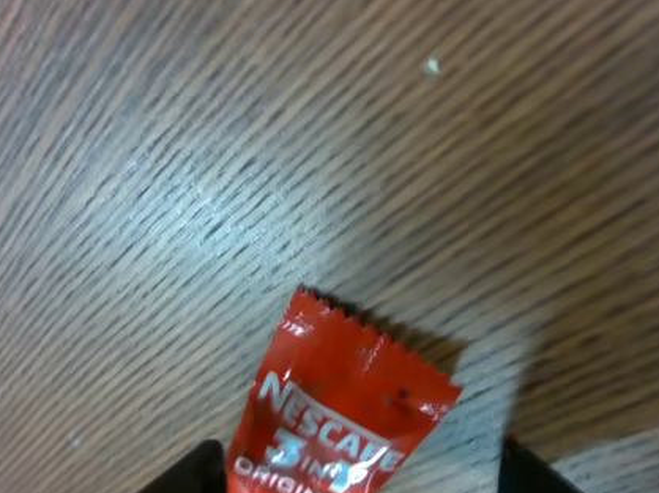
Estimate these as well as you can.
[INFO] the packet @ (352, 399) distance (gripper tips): 1.3 cm
